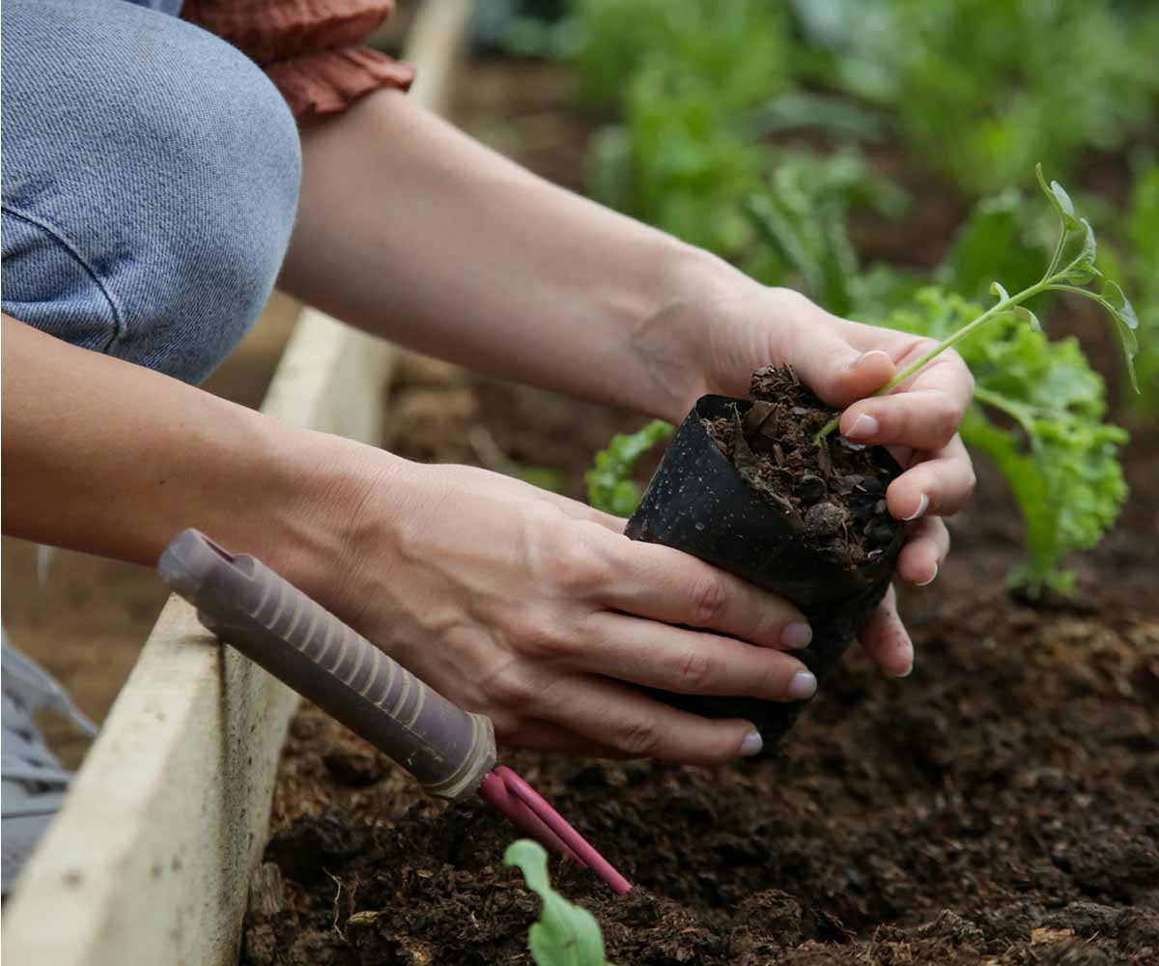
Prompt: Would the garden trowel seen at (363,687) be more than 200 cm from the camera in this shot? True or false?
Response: false

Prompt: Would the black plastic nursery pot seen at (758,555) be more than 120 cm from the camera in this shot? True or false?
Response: false

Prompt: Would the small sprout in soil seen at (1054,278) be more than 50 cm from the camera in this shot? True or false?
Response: true

